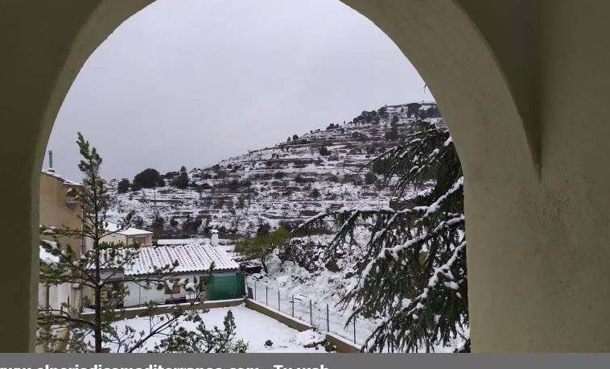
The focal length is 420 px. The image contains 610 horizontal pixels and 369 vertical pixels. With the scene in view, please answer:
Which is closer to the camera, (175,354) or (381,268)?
(175,354)

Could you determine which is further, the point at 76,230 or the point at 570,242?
the point at 76,230

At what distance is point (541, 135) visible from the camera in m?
1.21

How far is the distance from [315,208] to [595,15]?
10987 millimetres

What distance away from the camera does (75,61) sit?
106 centimetres

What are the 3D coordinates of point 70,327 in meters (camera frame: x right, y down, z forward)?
(-2.04, 1.24, 3.67)

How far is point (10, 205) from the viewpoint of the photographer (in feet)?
3.03

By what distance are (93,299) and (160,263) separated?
4.33 meters

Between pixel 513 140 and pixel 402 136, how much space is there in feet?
10.7

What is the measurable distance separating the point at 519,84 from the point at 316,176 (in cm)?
1542

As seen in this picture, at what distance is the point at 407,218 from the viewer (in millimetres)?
3544

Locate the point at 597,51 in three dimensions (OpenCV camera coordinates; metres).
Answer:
(0.70, -0.31, 1.01)

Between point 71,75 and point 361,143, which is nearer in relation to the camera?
point 71,75

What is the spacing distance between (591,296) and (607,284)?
2.3 inches

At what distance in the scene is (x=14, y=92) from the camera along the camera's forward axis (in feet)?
3.11

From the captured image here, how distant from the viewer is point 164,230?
11.5m

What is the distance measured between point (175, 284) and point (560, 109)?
3.76 metres

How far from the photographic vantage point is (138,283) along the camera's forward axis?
11.6 ft

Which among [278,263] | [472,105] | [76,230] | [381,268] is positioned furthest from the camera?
[278,263]

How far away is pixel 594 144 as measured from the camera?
102 cm

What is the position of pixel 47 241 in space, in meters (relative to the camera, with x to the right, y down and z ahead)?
(-2.04, 0.45, 3.34)

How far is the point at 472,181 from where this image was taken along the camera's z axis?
1497 mm

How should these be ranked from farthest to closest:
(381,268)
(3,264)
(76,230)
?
(76,230) > (381,268) > (3,264)
